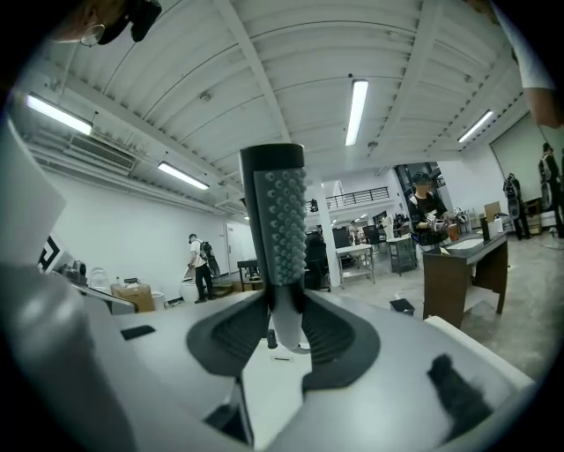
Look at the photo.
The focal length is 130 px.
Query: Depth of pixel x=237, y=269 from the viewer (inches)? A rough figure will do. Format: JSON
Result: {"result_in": 206}
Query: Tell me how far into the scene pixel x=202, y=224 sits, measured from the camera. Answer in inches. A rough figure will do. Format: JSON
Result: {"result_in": 161}
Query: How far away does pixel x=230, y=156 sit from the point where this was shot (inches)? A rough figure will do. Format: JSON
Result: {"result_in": 97}
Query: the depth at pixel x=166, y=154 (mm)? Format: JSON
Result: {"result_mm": 1856}
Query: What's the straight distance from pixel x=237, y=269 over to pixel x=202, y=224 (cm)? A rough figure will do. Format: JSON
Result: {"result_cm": 234}
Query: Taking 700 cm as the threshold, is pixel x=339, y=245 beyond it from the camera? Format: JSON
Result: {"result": false}
